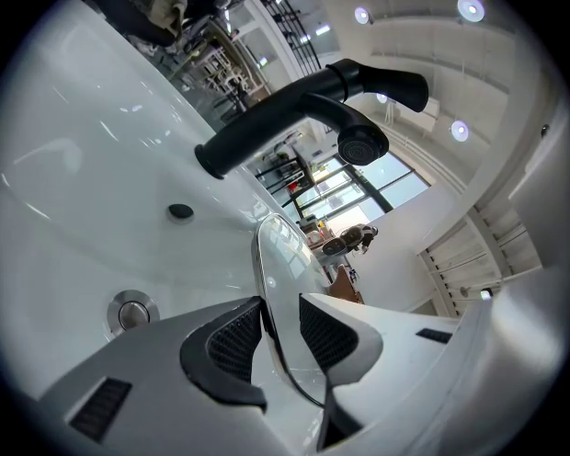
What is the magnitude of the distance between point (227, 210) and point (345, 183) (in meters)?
5.319

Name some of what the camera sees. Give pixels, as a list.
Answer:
- drain (131, 312)

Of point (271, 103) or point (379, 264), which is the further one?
point (379, 264)

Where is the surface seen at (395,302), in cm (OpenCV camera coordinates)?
(258.6, 172.6, 252.0)

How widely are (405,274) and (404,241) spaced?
0.824 meters

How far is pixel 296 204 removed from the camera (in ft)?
16.929

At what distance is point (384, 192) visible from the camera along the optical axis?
3.870 m

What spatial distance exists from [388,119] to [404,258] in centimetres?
532.6

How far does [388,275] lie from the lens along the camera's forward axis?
2817 millimetres

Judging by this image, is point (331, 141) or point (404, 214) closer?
point (404, 214)

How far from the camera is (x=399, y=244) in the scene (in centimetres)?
293.3

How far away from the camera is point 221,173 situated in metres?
0.135

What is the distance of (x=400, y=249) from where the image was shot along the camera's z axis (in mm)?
2878

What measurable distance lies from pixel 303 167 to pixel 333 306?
1.794 m

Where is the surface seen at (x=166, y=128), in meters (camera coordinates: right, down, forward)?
(-0.110, -0.094, 0.087)

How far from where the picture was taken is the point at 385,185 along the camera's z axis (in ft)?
12.925

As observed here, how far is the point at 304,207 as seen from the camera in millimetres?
4998
